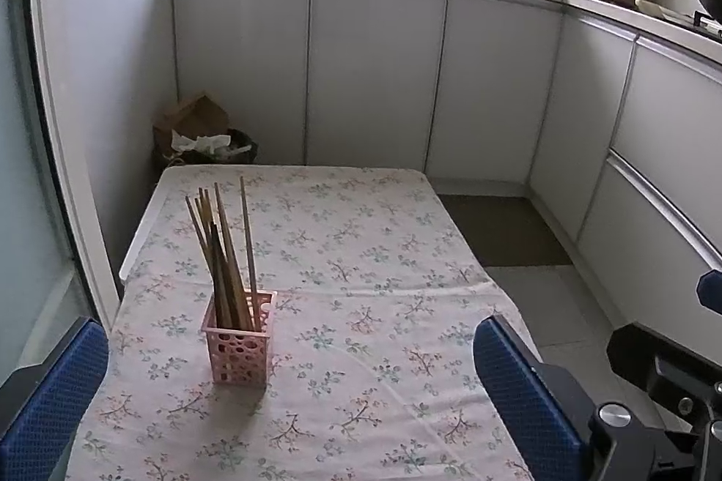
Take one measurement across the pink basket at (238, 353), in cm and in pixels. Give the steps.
Actual size ≈ 7.3 cm
Opposite edges: (205, 335), (270, 340)
Size in the image = √((270 - 205)² + (340 - 335)²) = 65 px
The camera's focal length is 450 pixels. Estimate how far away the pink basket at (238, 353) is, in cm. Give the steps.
Distance = focal length × actual size / size in the image = 450 × 7.3 / 65 = 50.5 cm
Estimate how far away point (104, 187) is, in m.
0.85
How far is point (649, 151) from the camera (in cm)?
81.5
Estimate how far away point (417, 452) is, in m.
0.44
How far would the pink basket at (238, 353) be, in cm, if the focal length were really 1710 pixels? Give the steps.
Distance = focal length × actual size / size in the image = 1710 × 7.3 / 65 = 192.0 cm
